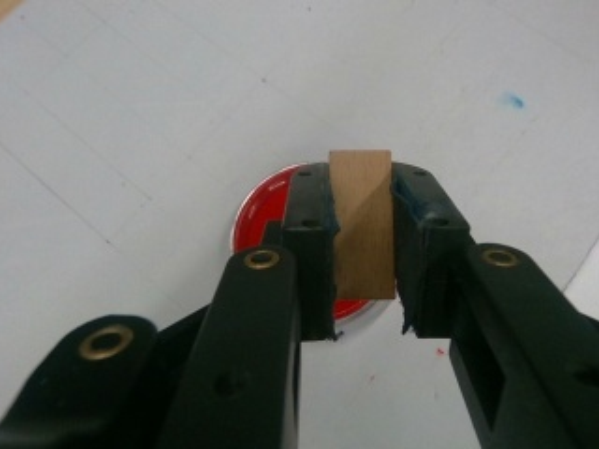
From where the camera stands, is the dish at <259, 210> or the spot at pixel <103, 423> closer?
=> spot at pixel <103, 423>
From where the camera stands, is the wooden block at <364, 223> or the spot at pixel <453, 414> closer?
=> wooden block at <364, 223>
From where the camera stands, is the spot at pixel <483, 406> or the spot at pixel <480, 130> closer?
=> spot at pixel <483, 406>
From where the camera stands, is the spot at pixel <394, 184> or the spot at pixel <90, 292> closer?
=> spot at pixel <394, 184>
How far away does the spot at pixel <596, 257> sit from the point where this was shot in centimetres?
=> 18.5
